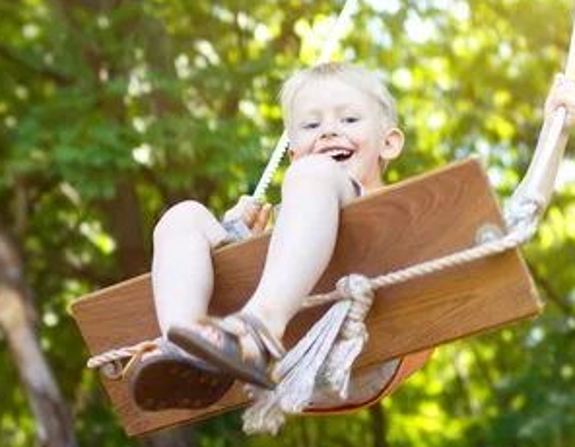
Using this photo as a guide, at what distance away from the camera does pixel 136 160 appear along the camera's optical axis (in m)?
7.58

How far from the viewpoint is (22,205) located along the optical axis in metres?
8.58

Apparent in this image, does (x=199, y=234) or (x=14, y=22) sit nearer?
(x=199, y=234)

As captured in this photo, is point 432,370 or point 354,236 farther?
point 432,370

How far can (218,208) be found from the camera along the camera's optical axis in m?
8.49

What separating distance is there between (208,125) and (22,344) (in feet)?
5.19

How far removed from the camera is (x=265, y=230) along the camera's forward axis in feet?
11.0

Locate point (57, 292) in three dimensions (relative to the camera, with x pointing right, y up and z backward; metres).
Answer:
(-1.43, -0.43, -9.37)

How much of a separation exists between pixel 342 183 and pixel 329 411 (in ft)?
1.90

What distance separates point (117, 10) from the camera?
821cm

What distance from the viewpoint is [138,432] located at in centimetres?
350

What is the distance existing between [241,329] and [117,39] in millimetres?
5542

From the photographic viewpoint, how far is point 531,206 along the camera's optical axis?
311 cm

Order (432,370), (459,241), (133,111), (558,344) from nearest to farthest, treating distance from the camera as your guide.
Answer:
(459,241) < (133,111) < (558,344) < (432,370)

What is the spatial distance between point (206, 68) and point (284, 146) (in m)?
4.45

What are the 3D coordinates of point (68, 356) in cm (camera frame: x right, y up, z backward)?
(-137, -83, -945)

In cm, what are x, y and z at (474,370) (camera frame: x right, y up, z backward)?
(134, -105, -1094)

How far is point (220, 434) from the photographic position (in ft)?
28.8

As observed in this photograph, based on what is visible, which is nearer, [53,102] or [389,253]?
[389,253]

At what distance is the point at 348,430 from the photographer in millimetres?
11211

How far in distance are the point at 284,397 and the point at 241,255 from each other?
324mm

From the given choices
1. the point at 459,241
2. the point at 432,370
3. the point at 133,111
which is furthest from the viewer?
the point at 432,370

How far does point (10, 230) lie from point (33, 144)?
51.4 inches
